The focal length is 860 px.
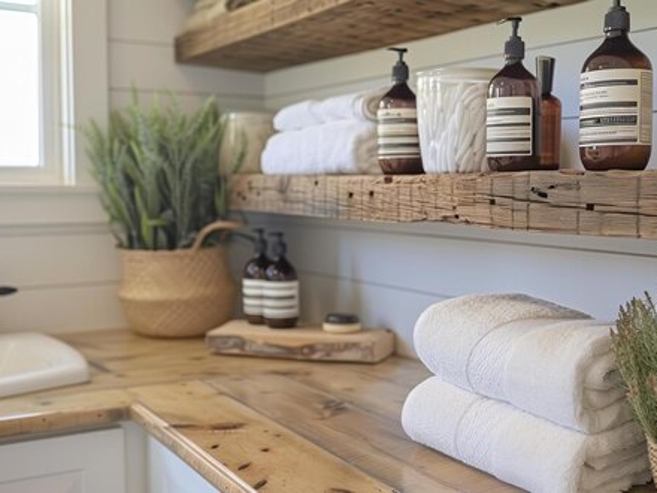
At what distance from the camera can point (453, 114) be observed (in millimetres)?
1229

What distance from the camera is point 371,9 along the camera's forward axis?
1443 millimetres

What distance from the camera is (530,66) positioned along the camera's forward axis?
1426 mm

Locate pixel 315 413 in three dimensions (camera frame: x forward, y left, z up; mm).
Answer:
(1346, 20, -259)

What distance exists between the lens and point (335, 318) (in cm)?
177

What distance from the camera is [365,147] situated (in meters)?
1.47

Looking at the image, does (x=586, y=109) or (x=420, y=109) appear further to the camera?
(x=420, y=109)

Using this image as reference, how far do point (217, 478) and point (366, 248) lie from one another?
0.86 m

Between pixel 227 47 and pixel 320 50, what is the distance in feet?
0.68

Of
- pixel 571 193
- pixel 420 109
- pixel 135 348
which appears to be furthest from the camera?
pixel 135 348

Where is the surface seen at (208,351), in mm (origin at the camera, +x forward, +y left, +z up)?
(1817, 251, -220)

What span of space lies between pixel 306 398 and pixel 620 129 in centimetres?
70

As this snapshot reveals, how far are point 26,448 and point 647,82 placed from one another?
104 cm

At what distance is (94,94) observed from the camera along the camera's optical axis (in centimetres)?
199

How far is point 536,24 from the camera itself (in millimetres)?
1404

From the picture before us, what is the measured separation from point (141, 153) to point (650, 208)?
126 cm

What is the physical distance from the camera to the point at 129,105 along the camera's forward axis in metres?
2.03

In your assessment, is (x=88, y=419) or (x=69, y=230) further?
(x=69, y=230)

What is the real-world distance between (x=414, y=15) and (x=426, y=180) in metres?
0.37

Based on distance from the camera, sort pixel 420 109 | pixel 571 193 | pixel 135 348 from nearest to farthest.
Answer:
pixel 571 193 → pixel 420 109 → pixel 135 348

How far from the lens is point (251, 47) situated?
1875 mm

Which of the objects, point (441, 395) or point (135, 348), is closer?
point (441, 395)

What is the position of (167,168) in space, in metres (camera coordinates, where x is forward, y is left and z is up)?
(1.87, 0.35, 0.17)
